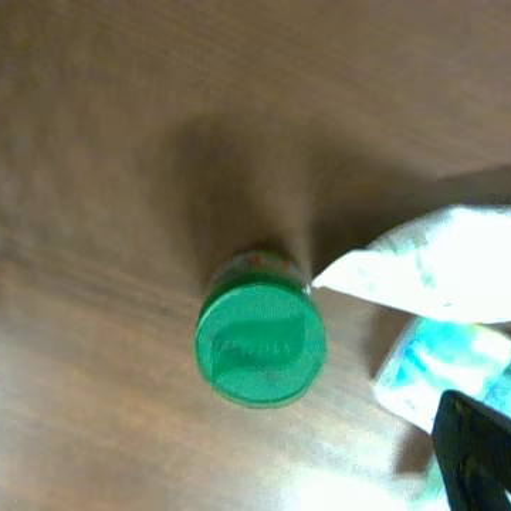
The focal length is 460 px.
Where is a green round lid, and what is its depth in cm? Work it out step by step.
Position in the image: (261, 335)
Endpoints: (196, 342), (325, 342)
Apparent size = 325 - 196 = 129 px
Physical size ≈ 6.4 cm
Distance from the camera = focal length × physical size / apparent size = 460 × 6.4 / 129 = 22.8 cm
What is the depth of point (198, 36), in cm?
28.1
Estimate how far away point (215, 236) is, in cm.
30.5
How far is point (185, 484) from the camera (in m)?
0.35
